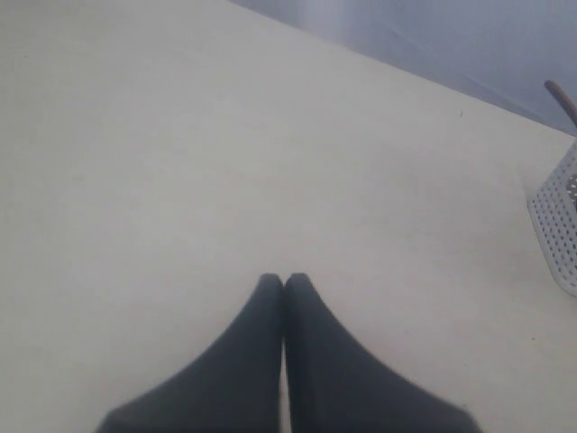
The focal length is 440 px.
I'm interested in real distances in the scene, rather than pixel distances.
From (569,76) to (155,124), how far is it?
2.106 feet

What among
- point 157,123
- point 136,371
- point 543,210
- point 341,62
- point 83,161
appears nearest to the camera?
point 136,371

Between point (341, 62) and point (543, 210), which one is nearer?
point (543, 210)

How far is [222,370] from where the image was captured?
0.228 ft

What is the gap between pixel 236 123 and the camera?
42.8cm

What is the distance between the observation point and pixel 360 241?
0.359 meters

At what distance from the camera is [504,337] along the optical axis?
33.2cm

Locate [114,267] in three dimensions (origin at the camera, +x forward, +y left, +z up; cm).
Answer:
(27.5, 10.6, -4.4)

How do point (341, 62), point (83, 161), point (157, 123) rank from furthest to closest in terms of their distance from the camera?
point (341, 62)
point (157, 123)
point (83, 161)

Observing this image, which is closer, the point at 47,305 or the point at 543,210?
the point at 47,305

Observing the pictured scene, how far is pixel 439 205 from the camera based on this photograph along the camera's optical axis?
1.423 feet

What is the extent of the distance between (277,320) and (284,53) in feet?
1.748

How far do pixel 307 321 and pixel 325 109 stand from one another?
0.434 metres

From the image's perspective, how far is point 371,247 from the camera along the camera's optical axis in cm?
35.8

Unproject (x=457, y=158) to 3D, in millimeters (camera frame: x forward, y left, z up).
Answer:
(518, -198, 44)

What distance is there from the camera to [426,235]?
0.392 metres

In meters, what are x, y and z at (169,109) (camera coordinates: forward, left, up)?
(0.410, 0.109, 0.080)

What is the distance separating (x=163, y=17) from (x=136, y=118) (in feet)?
0.717

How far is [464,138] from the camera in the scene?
0.563 metres

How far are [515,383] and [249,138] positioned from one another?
28.6cm

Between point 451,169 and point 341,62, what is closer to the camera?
point 451,169

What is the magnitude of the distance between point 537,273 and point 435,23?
0.428 m

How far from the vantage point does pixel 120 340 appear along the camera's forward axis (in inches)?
9.62
